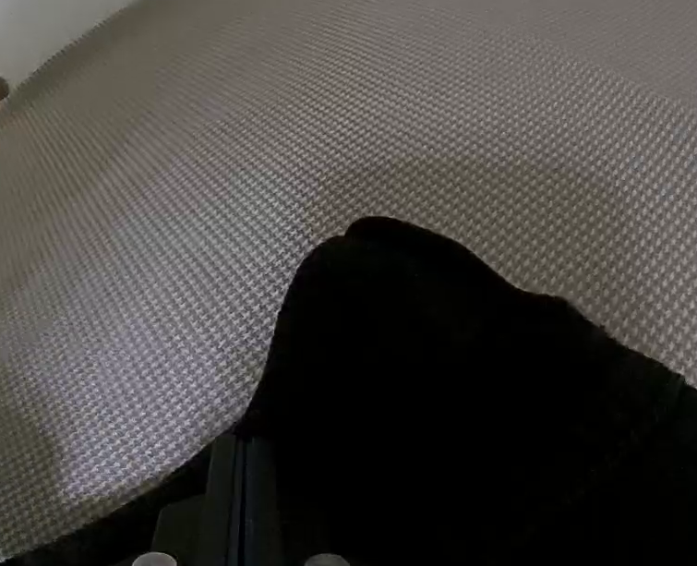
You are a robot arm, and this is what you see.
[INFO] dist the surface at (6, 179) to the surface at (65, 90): 74mm
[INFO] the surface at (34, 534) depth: 135mm
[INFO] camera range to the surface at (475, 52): 204mm
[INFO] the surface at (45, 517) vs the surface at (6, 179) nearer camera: the surface at (45, 517)
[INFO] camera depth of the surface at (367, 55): 220mm
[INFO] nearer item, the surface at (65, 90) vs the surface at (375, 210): the surface at (375, 210)
